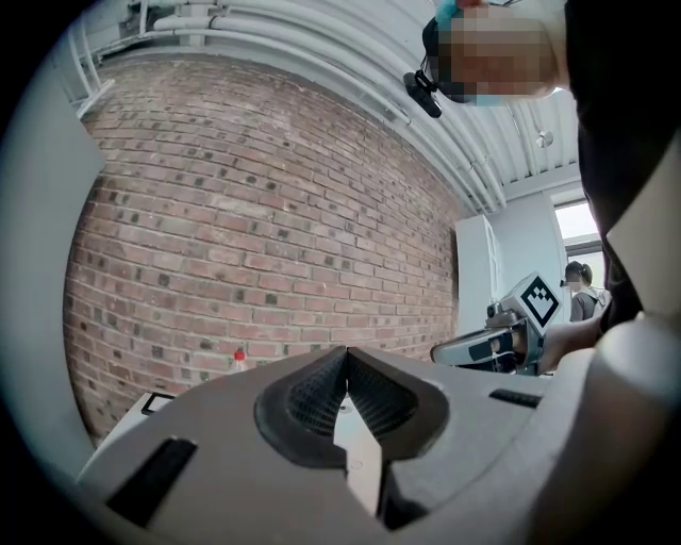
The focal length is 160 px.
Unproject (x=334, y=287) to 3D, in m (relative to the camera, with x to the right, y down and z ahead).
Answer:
(-0.034, 0.072, 0.649)

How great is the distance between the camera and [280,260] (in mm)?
549

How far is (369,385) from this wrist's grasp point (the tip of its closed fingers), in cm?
3.5

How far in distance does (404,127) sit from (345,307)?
1538mm

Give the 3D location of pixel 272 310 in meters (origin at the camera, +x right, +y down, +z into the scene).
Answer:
(-0.242, 0.138, 0.519)

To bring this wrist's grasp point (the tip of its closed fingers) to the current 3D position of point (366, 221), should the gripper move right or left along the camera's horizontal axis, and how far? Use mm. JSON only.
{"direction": "right", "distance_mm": 110}

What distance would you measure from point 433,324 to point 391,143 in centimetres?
138.4

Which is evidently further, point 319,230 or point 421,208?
point 421,208

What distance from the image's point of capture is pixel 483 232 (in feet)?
3.421

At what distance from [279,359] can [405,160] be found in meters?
1.511

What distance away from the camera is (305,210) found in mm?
616

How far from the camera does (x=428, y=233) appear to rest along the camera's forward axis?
108.4cm

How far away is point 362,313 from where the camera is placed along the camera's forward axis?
2.324ft

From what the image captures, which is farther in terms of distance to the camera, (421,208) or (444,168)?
(444,168)

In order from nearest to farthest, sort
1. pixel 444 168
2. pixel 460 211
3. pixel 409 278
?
pixel 409 278
pixel 444 168
pixel 460 211

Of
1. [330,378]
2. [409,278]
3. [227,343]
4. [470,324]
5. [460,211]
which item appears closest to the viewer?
[330,378]

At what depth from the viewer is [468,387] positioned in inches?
1.76

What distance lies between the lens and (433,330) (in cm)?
101.0

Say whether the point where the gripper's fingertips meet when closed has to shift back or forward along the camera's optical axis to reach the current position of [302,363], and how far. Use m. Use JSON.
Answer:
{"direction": "back", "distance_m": 0.031}

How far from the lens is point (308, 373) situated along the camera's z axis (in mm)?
68

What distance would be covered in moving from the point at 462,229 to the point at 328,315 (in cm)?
136.9

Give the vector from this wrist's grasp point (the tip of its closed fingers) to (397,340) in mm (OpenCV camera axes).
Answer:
(289, 328, 701)

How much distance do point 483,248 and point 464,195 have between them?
4.384ft

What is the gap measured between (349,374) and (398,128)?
1.693 m

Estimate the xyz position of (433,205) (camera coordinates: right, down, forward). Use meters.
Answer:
(0.767, -0.546, 1.201)

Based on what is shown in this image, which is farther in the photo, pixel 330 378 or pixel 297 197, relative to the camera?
pixel 297 197

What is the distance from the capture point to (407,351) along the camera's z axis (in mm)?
845
